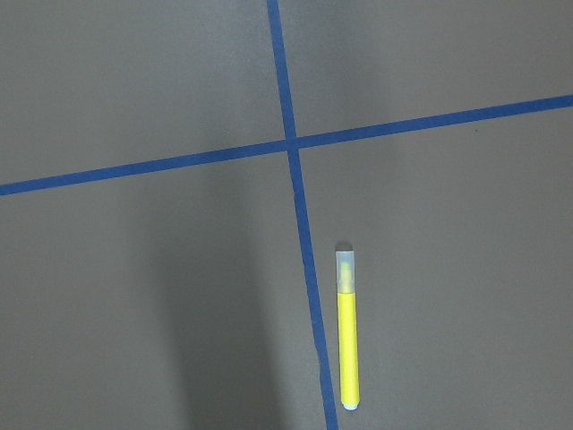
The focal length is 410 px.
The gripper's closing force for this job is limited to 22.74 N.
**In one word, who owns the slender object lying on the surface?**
Unknown

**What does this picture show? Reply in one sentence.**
It shows a thin yellow object with a translucent end lying on a grey surface marked with crossing blue lines.

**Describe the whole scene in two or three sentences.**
A grey surface is divided by two blue lines that cross each other. A slim yellow stick-like object with a pale, translucent end lies to the right of the more upright line, below the crossing. A soft darker shadow falls across the lower left part of the surface.

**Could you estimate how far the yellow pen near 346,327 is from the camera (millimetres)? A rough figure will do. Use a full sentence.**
The estimated depth of the yellow pen near 346,327 from the camera is 355 mm.

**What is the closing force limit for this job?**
The closing force limit is 22.74 N.

